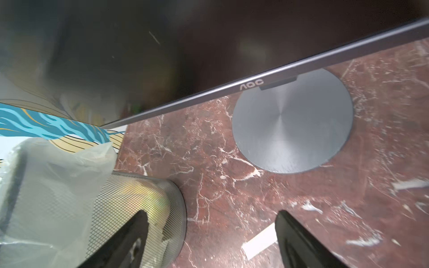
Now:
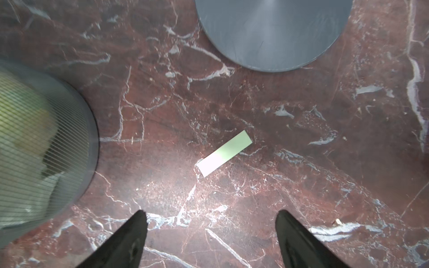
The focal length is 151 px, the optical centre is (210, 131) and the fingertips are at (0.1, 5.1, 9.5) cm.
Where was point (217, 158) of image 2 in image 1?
[257, 244]
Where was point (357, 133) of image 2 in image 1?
[414, 238]
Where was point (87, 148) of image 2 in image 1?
[181, 224]
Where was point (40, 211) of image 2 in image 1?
[159, 262]
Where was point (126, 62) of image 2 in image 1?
[200, 171]
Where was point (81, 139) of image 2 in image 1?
[178, 218]
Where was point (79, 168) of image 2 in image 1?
[177, 237]
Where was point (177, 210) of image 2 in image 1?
out of view
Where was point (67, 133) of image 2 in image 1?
[173, 214]
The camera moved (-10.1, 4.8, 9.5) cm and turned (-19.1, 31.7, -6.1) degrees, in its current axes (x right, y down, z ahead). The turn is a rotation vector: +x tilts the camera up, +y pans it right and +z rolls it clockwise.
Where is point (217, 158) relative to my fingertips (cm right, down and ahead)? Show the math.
Match in image 1: (257, 244)
Lens distortion: small
Without the rotation = (257, 244) rotated by (19.1, -31.7, 6.1) degrees = (162, 178)
Disparity in x = 162 − 217 = -55 px
Pixels from centre = 162 − 210 = -48 px
Depth = (focal length × move right − pixels from centre × move ahead) / disparity = (151 × (-10.1) − (-48) × 9.5) / (-55) = (-1525.1 − (-456)) / (-55) = -1069.1 / (-55) = 19.4 cm
Right of the camera ≈ 0.8 cm
Down from the camera ≈ 3.2 cm
From the fingertips = (right, down, depth) − fingertips = (0.8, 3.2, 19.4) − (0.1, 5.1, 9.5) = (0.7, -1.9, 9.9) cm
If I closed now, would that point be between the fingertips? no
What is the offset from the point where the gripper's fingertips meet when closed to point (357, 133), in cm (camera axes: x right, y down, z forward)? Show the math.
Match in image 1: (414, 238)
Lens distortion: small
Without the rotation = (414, 238) rotated by (19.1, -31.7, 6.1) degrees = (255, 161)
Disparity in x = 255 − 357 = -102 px
Pixels from centre = 255 − 210 = 45 px
Depth = (focal length × move right − pixels from centre × move ahead) / disparity = (151 × (-10.1) − 45 × 9.5) / (-102) = (-1525.1 − 427.5) / (-102) = -1952.6 / (-102) = 19.1 cm
Right of the camera = (x − centre x) × depth / focal length = (357 − 210) × 19.1 / 151 = 18.6 cm
Down from the camera = (y − centre y) × depth / focal length = (133 − 131) × 19.1 / 151 = 0.3 cm
From the fingertips = (right, down, depth) − fingertips = (18.6, 0.3, 19.1) − (0.1, 5.1, 9.5) = (18.5, -4.8, 9.6) cm
If I closed now, would that point be between the fingertips? no
